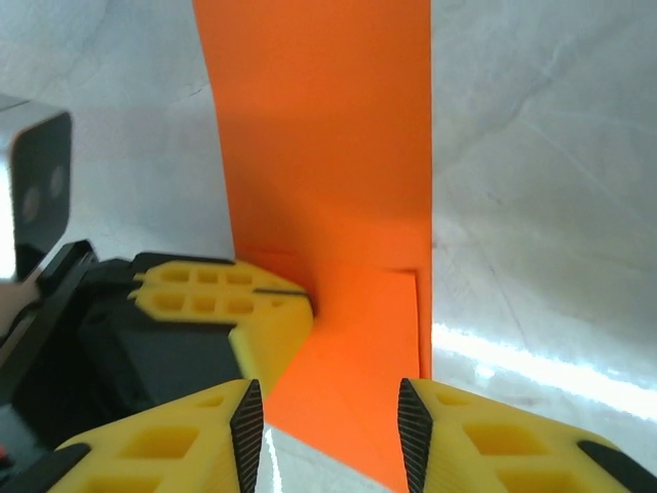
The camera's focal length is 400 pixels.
please estimate depth for the surface at (321,476)
Reply in plain English.
Answer: 7.6 inches.
please estimate depth for the surface at (456,368)
Reply in plain English.
Answer: 5.2 inches.
please estimate depth for the surface at (114,44)
Reply in plain English.
Answer: 8.3 inches.
